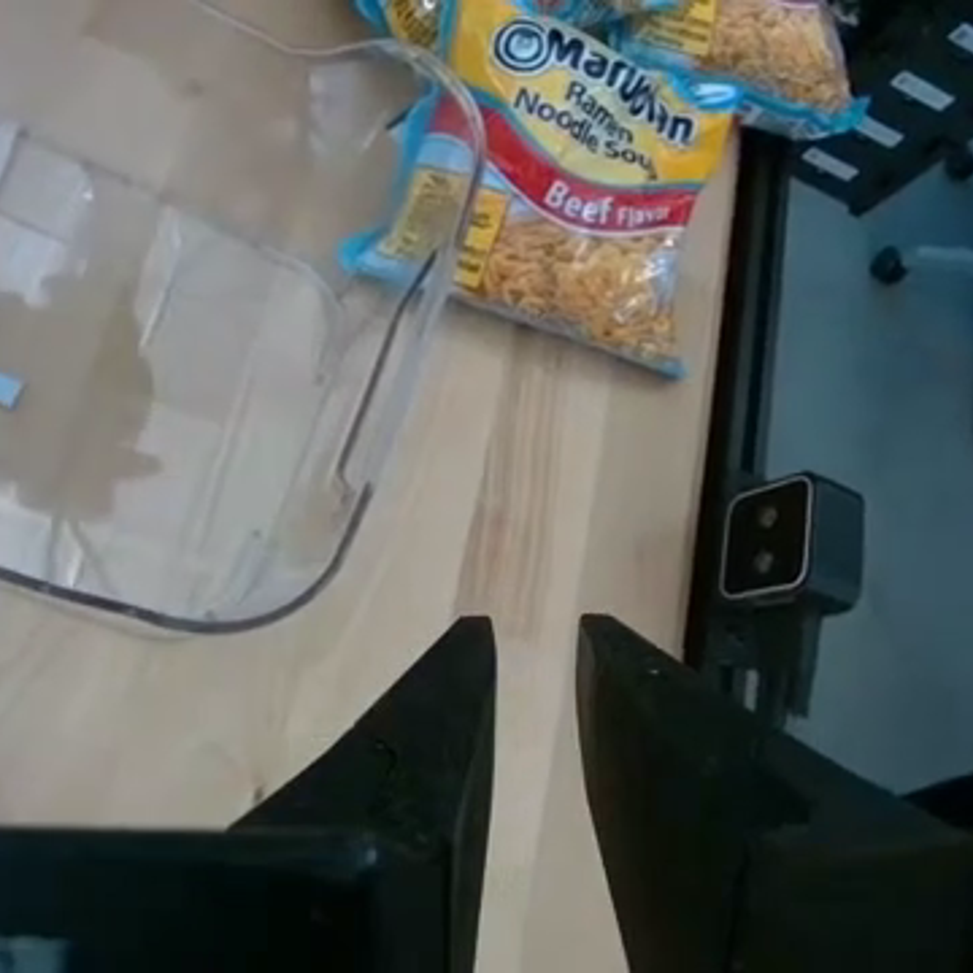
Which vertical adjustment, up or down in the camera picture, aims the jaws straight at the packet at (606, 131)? up
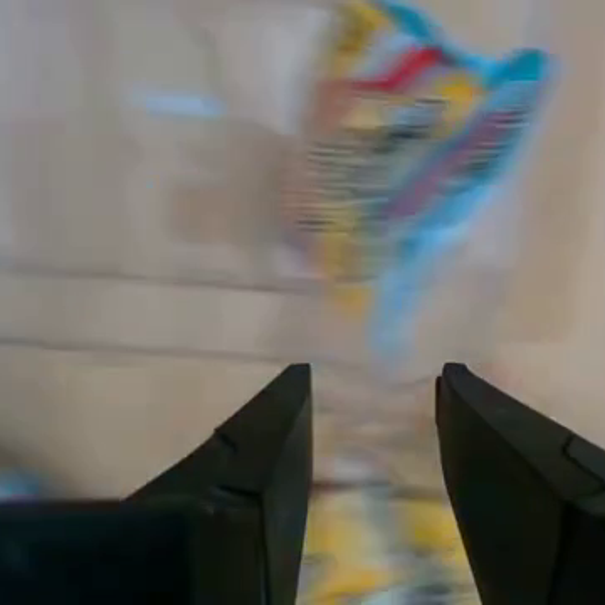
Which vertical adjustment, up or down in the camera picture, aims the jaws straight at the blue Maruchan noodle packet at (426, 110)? up
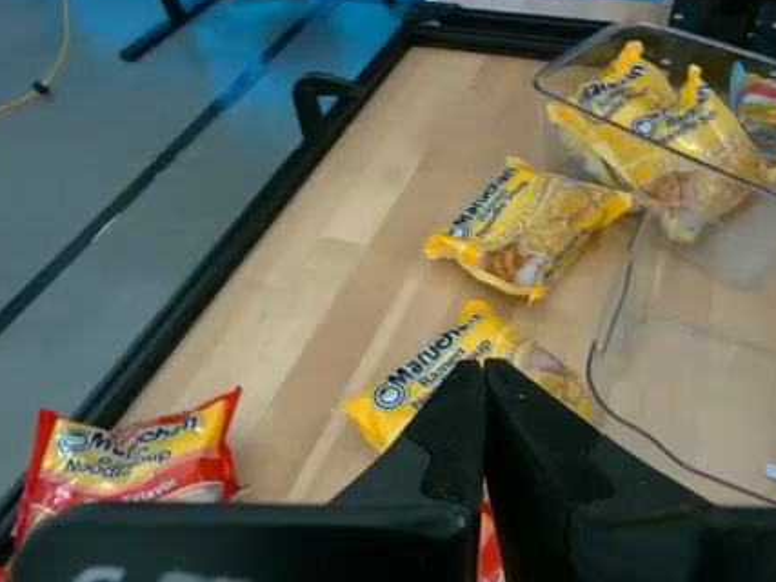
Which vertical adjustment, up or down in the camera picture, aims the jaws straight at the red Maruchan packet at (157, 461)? down
